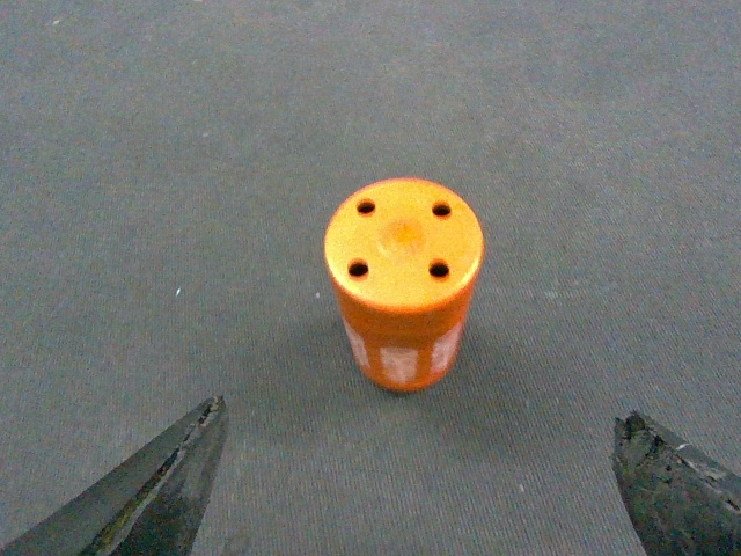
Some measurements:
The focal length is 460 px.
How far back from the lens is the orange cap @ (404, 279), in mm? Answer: ~120 mm
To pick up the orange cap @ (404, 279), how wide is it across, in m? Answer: ~0.041 m
